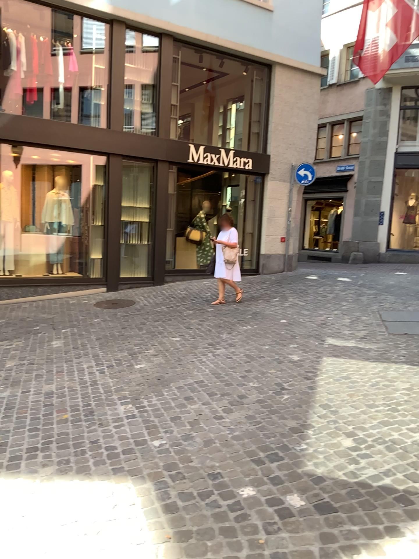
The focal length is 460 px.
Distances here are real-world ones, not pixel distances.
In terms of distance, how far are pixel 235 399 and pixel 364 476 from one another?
1369 mm

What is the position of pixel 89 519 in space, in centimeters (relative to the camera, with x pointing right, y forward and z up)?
(-61, 233, -121)

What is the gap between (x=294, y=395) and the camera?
3807 mm

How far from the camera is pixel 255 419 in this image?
3.39 meters

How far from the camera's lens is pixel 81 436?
3.23 metres

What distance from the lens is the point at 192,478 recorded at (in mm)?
2666

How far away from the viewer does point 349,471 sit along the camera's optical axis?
2.64m

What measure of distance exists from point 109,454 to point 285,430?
1.19 m

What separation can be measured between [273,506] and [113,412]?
1655 millimetres

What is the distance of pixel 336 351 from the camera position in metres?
4.94

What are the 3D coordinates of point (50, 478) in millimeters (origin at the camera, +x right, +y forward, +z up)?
(-942, 2725, -1177)

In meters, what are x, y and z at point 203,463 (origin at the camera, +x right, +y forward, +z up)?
(-0.05, 2.82, -1.13)

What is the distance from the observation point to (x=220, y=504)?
7.91 feet

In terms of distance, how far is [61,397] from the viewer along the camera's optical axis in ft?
13.1

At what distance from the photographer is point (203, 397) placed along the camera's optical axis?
3875mm
